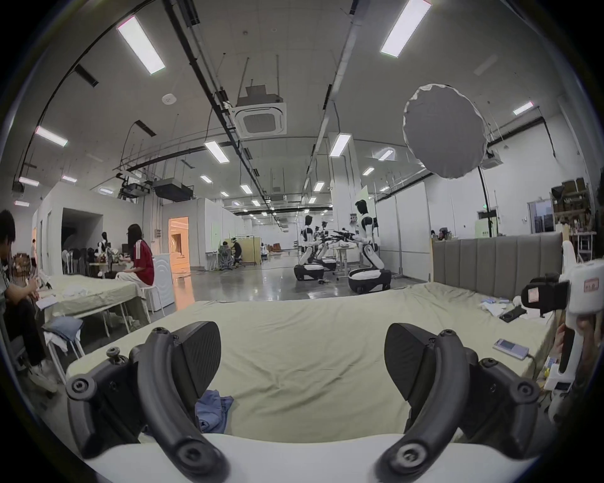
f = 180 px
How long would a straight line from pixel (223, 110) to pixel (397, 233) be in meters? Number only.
4.39

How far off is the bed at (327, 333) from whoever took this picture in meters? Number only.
0.69

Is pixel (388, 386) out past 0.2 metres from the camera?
Yep.

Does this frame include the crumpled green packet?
Nope.

